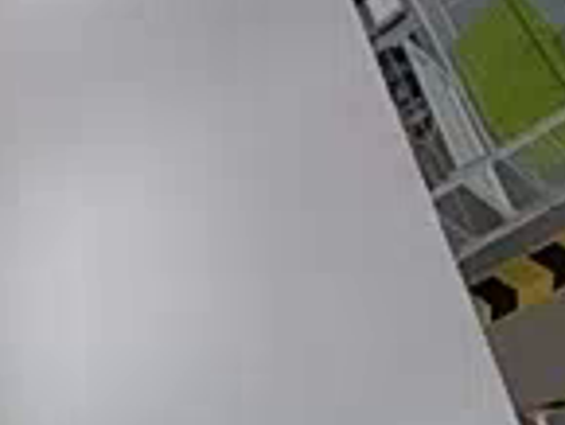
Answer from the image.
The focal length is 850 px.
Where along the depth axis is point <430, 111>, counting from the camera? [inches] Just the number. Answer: 89.7
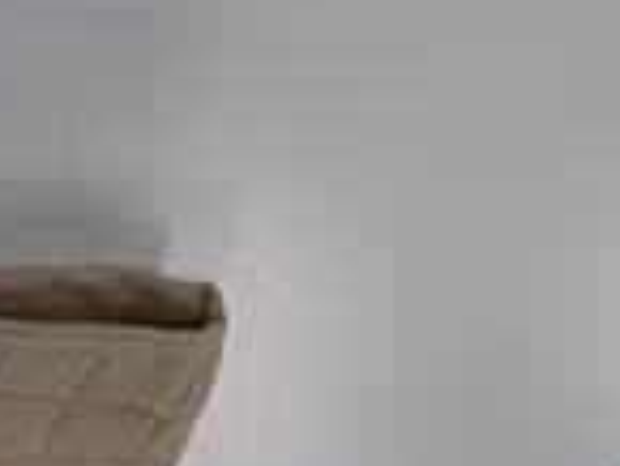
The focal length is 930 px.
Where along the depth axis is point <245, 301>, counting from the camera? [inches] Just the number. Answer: 13.1
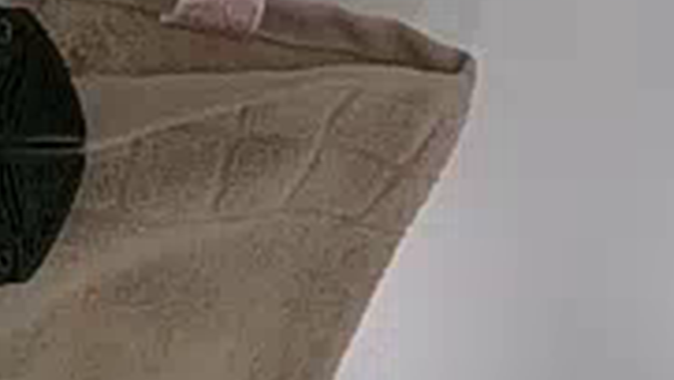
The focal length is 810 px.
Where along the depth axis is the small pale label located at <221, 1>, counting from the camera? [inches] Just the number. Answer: 9.4
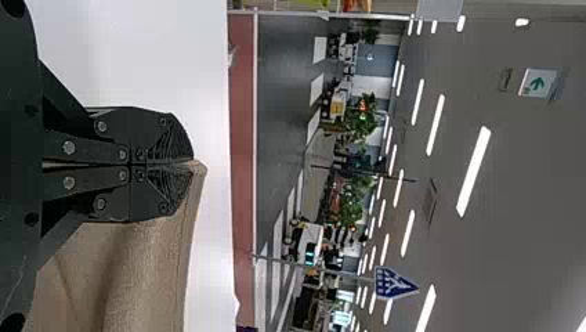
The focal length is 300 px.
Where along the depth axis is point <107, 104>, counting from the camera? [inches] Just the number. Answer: 11.9
